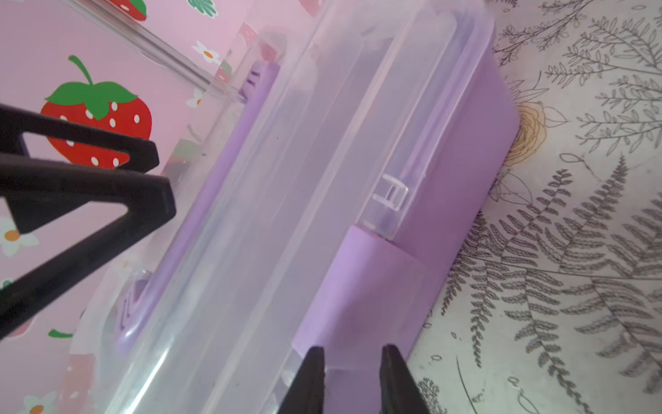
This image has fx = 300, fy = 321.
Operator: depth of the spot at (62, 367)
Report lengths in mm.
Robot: 637 mm
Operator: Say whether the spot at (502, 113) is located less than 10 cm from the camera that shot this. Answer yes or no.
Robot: no
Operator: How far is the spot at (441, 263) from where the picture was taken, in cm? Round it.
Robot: 16 cm
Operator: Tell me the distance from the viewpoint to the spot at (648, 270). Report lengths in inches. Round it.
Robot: 4 in
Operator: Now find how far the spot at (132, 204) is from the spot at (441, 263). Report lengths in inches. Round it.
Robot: 5 in
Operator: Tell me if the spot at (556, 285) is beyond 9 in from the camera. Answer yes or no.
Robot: no
